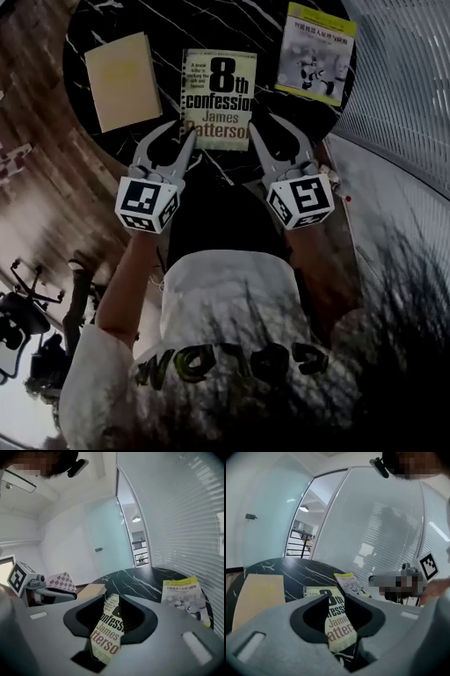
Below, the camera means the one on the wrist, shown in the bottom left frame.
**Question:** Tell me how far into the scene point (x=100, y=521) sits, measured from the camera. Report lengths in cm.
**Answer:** approximately 143.4cm

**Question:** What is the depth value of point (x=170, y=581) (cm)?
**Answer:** approximately 29.1cm

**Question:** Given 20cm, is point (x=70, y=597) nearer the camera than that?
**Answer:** yes

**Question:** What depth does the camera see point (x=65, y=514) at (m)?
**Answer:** approximately 1.396m

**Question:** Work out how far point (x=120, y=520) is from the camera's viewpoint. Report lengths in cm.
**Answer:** approximately 143.1cm

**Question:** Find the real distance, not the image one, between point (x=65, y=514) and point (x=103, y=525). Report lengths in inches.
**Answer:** approximately 49.3in

